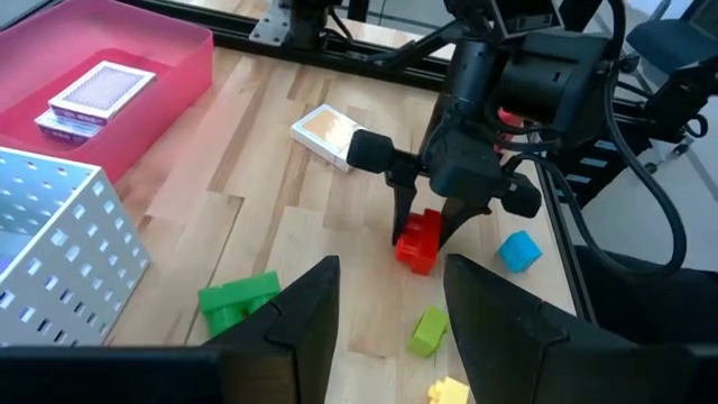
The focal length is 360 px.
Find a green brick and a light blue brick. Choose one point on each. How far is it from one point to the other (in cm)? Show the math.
Green brick: pixel (432, 326), depth ≈ 30.5 cm
Light blue brick: pixel (519, 251), depth ≈ 37.6 cm
Difference across the image ≈ 11.7 cm
Depth difference = 37.6 − 30.5 = 7.1 cm
Total distance = √(difference across the image² + depth difference²) = √(11.7² + 7.1²) = 13.7 cm
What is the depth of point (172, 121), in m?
0.44
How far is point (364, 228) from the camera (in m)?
0.40
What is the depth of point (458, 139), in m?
0.30
